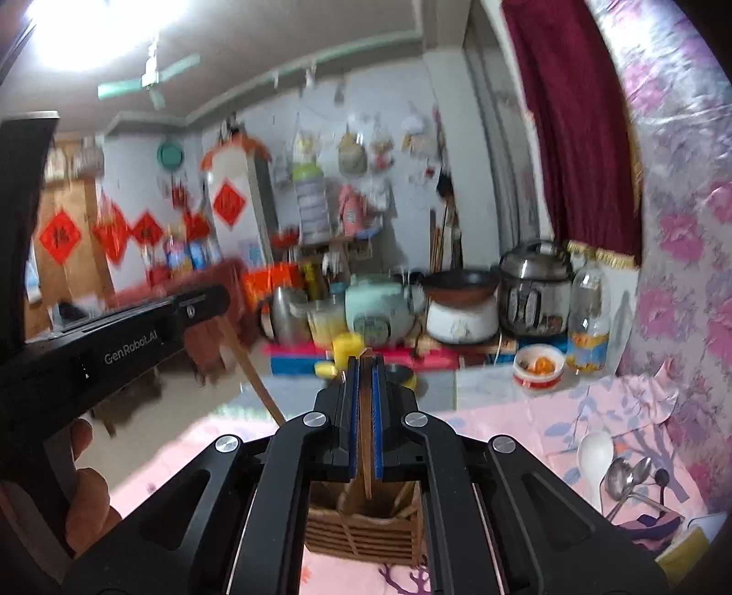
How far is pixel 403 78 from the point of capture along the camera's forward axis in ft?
6.084

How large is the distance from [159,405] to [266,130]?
2.534 meters

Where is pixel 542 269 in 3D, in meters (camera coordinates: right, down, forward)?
(0.498, -0.065, 0.685)

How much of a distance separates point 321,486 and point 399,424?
281mm

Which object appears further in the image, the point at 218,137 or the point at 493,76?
the point at 218,137

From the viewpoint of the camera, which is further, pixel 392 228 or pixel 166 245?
pixel 392 228

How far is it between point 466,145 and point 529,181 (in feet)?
1.820

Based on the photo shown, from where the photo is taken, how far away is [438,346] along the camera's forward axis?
833 millimetres

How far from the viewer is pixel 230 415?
0.583 m

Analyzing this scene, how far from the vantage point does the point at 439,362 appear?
77.2cm

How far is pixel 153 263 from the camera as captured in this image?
4.529ft

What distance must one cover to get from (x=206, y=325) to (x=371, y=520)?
71.06 inches

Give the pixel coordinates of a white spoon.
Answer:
[595,451]

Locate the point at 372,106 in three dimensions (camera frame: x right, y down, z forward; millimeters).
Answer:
(52, -1572, 2010)

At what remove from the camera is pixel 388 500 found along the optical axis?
0.835 ft

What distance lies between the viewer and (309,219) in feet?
6.863

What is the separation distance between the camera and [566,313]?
66.9 centimetres

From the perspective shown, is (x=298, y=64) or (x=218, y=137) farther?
(x=218, y=137)
